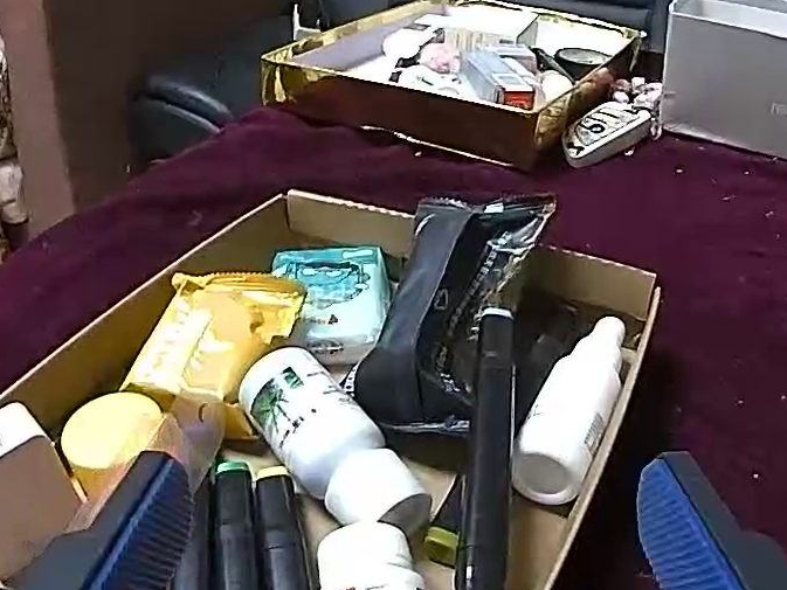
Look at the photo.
Input: Which border of the frame, left or right, lies furthest from the white plastic bottle at pixel (553, 452)?
Options: right | left
Output: left
Input: Splitting the image down the middle and listing items per half, on which half's list, left or right, does the white plastic bottle at pixel (553, 452) not appear?
Options: left | right
Output: left
